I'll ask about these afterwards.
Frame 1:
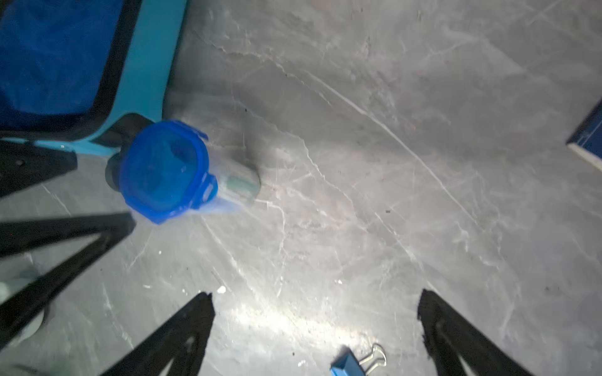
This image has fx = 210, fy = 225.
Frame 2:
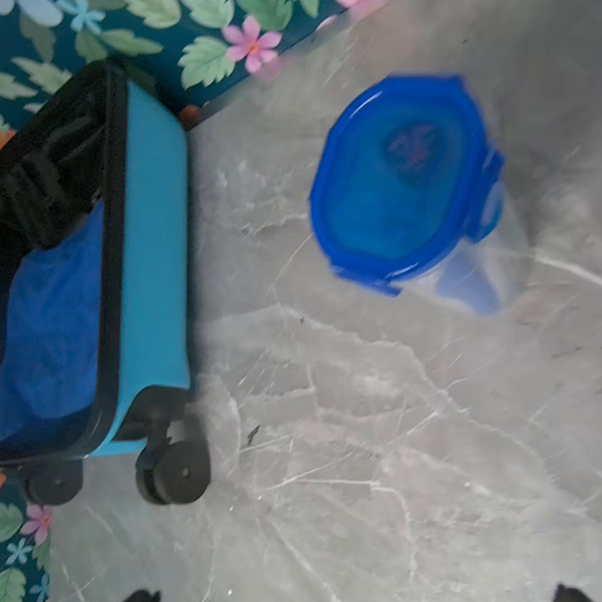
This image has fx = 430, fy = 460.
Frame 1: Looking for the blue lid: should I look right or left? Left
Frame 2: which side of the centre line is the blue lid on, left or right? Right
